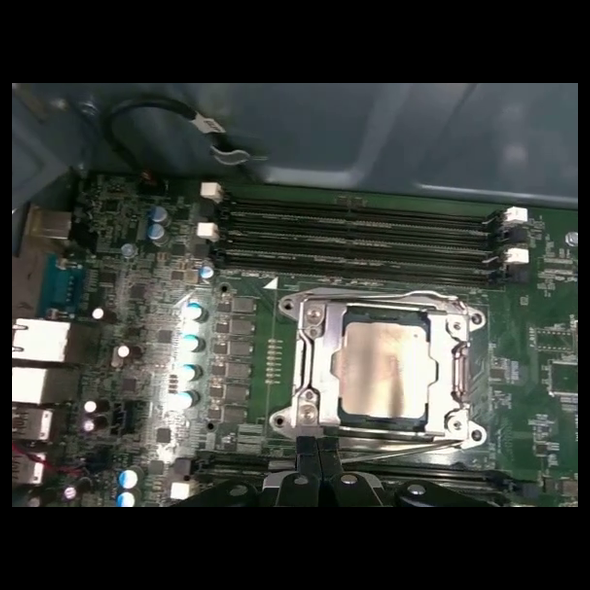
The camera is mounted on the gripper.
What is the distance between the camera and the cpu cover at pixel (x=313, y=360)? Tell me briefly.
0.181 meters, roughly.
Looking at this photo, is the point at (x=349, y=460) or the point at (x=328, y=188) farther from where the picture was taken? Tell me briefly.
Farther: the point at (x=328, y=188)
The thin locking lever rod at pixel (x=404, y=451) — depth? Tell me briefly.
It's roughly 0.177 meters from the lens.
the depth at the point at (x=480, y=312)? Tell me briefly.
It's about 0.191 meters away.
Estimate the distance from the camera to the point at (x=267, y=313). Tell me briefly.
0.189 meters or so.
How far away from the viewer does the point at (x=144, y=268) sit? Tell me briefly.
It's 0.191 meters away.
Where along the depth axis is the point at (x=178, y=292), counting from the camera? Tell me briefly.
Roughly 0.190 meters from the viewpoint.
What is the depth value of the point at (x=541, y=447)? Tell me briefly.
0.181 meters.
